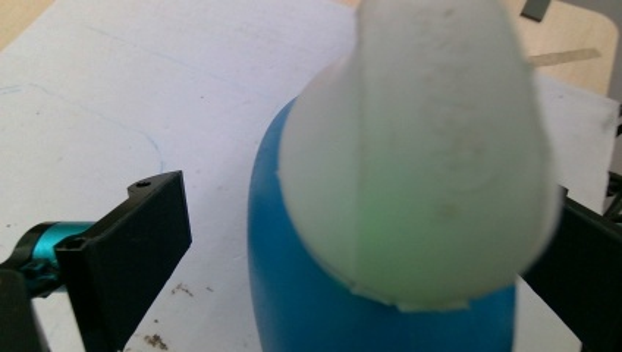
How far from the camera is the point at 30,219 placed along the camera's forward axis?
0.753ft

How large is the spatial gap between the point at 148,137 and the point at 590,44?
41.1 cm

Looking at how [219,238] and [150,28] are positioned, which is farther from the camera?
[150,28]

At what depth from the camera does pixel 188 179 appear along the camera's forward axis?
239mm

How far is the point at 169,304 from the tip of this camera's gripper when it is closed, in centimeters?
15.9

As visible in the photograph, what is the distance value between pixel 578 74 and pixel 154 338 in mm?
409

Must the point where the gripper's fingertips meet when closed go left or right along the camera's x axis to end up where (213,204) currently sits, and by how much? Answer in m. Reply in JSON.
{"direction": "left", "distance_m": 0.081}

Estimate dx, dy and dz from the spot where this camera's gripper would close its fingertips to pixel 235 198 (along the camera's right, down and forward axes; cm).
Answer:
(-6.5, 0.9, 11.9)

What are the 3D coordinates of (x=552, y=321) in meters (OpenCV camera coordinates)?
(0.152, 0.092, 0.200)

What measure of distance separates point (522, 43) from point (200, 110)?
11.53 inches

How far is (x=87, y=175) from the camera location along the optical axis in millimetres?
241

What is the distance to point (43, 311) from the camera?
207 millimetres

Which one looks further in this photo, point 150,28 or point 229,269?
point 150,28

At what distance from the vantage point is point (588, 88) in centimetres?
28.5

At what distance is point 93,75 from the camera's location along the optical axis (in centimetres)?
27.5

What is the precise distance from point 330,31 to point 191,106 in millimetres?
140

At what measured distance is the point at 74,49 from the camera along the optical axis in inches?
11.24

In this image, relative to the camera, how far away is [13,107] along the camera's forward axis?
0.865 feet

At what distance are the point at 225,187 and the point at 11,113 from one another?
7.70 inches

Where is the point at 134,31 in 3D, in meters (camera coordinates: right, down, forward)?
(-0.164, -0.134, 0.292)

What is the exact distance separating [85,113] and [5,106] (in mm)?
69

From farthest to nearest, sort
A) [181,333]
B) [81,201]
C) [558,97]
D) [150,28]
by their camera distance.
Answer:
1. [150,28]
2. [558,97]
3. [81,201]
4. [181,333]

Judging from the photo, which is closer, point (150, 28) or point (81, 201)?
point (81, 201)

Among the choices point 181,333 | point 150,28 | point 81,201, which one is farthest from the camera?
point 150,28

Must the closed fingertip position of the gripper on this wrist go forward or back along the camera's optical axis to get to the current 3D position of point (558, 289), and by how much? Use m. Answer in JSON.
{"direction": "back", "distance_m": 0.037}

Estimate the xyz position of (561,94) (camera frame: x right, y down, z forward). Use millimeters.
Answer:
(206, -67, 260)

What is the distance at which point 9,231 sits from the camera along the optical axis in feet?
0.744
